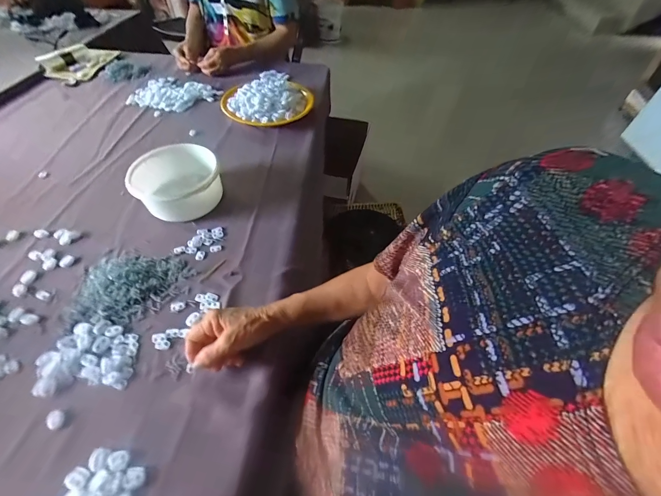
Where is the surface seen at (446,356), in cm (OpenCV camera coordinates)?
(7.5, 7.0, 19.0)

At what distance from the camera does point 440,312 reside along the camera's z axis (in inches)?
8.46

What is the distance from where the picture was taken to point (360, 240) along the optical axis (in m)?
0.867

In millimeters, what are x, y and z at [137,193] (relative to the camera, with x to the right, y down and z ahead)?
(-334, -94, 513)

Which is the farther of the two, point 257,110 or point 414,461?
point 257,110

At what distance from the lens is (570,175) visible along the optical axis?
174 millimetres

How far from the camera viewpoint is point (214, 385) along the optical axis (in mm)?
385

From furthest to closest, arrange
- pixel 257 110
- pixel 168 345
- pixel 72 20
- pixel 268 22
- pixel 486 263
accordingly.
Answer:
1. pixel 72 20
2. pixel 268 22
3. pixel 257 110
4. pixel 168 345
5. pixel 486 263

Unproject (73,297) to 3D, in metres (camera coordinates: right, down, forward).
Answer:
(-0.398, 0.077, 0.459)

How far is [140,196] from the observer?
1.692 ft

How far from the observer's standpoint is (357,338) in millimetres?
282

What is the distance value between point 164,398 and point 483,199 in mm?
430

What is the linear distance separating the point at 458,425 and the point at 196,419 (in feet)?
1.061

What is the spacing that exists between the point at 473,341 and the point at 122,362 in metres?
0.446

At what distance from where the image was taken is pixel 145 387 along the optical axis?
1.280 ft

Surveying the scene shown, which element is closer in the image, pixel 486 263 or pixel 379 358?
pixel 486 263

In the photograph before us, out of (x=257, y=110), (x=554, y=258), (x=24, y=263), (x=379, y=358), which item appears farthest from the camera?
(x=257, y=110)

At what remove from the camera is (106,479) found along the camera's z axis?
0.326 metres

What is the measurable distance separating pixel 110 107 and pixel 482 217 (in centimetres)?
100.5

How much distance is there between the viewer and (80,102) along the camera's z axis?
839mm

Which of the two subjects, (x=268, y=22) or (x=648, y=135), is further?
(x=648, y=135)

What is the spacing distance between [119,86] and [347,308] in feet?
3.240

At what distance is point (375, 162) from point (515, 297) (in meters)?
1.027
